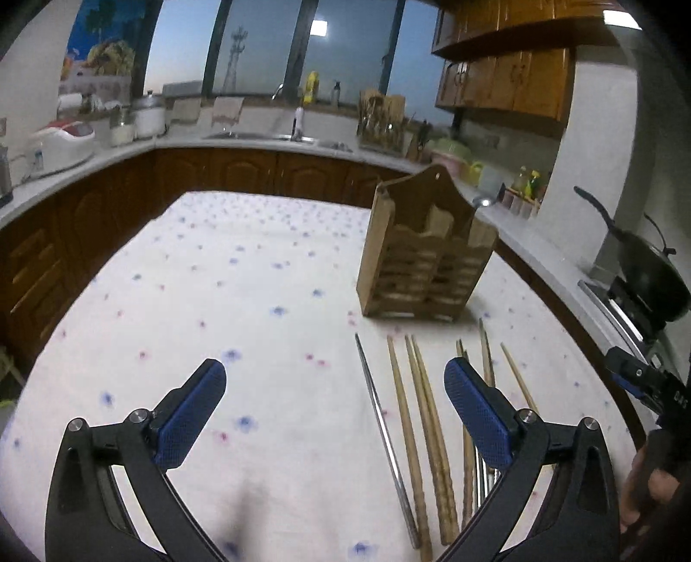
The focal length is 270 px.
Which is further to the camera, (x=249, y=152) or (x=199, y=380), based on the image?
(x=249, y=152)

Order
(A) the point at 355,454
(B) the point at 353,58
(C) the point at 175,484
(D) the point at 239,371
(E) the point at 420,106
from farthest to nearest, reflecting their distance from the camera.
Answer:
(E) the point at 420,106
(B) the point at 353,58
(D) the point at 239,371
(A) the point at 355,454
(C) the point at 175,484

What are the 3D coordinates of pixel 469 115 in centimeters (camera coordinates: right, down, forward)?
(95.5, -117.9, 141.0)

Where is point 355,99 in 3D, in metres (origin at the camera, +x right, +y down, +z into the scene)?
(0.164, -1.354, 1.608)

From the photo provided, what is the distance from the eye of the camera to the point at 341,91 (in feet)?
5.16

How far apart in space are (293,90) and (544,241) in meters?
1.69

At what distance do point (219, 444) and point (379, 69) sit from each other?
2.19 metres

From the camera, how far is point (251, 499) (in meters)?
0.13

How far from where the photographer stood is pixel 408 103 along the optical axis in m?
1.60

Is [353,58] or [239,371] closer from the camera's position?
[239,371]

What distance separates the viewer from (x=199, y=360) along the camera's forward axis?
0.22m

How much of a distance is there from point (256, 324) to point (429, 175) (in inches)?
10.34

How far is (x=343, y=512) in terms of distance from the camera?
0.13 meters

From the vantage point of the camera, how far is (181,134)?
1410mm

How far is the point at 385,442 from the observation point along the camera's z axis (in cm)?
18.7

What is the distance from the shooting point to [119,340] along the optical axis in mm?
204

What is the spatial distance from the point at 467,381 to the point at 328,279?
28.7 centimetres

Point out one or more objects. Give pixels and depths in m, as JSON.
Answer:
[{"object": "wooden holder", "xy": [426, 255], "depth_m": 0.276}]
